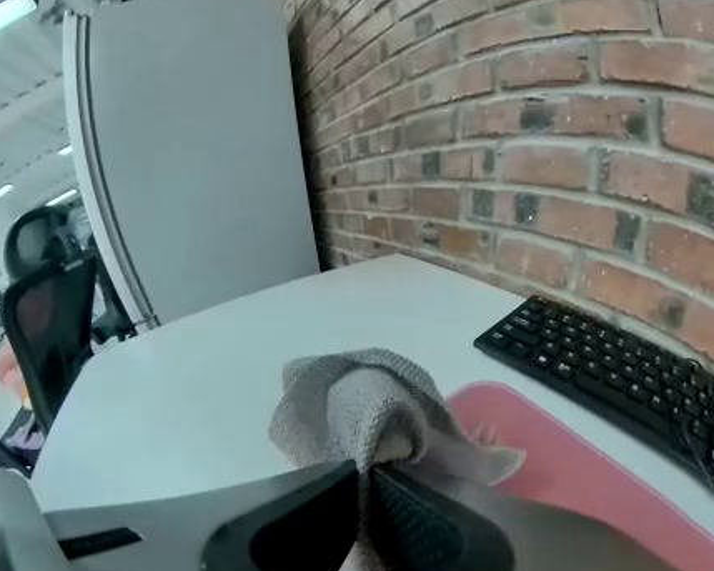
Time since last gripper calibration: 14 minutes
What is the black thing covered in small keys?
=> A computer keyboard.
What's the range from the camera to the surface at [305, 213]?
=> 71.1 cm
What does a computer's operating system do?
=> It manages the computer's hardware and lets other programs run on it.
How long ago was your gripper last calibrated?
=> 14 minutes ago.
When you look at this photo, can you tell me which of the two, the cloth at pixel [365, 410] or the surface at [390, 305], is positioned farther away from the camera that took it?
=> the surface at [390, 305]
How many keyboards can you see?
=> I can see one keyboard.
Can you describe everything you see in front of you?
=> I see a white table against a brick wall, with a grey cloth held in my gripper. A pink object lies partly under the cloth, and a black keyboard sits by the wall. A tall grey panel stands behind the table, with a black office chair off to the left.
